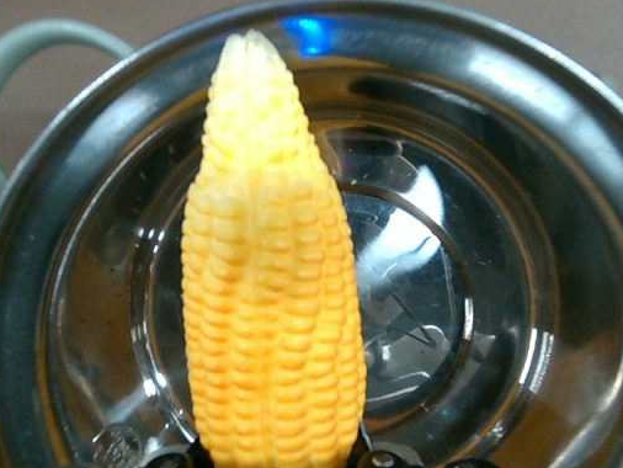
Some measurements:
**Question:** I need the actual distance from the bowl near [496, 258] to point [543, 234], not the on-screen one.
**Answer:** approx. 29 mm

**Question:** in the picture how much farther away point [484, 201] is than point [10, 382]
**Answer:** approx. 49 mm

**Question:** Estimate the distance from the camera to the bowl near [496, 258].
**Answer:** approx. 218 mm

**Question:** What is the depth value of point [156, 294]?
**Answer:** approx. 214 mm

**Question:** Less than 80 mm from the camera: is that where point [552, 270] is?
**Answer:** no

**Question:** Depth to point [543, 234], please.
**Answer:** approx. 193 mm

